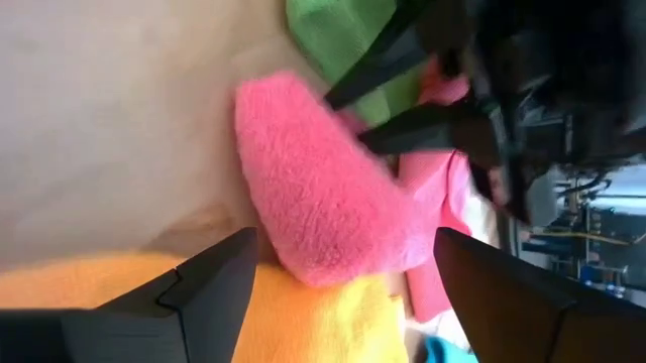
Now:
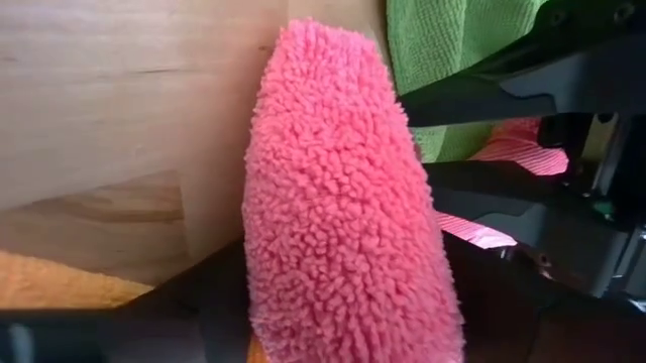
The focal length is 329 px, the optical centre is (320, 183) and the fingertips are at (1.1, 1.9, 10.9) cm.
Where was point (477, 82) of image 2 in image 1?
[363, 67]
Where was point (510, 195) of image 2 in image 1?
[426, 125]
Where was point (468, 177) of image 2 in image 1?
[399, 124]
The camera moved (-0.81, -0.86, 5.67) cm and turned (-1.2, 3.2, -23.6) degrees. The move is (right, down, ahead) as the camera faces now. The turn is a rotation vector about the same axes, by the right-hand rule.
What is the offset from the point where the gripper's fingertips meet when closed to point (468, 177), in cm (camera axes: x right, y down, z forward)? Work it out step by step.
Match in image 1: (399, 124)
Lens distortion: small
Without the rotation = (399, 124) rotated by (1.2, -3.2, 23.6) degrees = (399, 150)
Disparity in x = 399 - 468 = -69 px
Pixels from centre = 399 - 320 = 79 px
Depth = (focal length · move right - pixels from centre · move ahead) / disparity = (329 · (-0.81) - 79 · 5.67) / (-69) = (-266.49 - 447.93) / (-69) = -714.42 / (-69) = 10.4 cm
Right of the camera = (x - centre x) · depth / focal length = (468 - 320) · 10.4 / 329 = 4.7 cm
Down from the camera = (y - centre y) · depth / focal length = (177 - 183) · 10.4 / 329 = -0.2 cm
Offset = (right, down, depth) - fingertips = (4.7, -0.2, 10.4) - (1.1, 1.9, 10.9) = (3.6, -2.1, -0.5) cm
Between the fingers? no
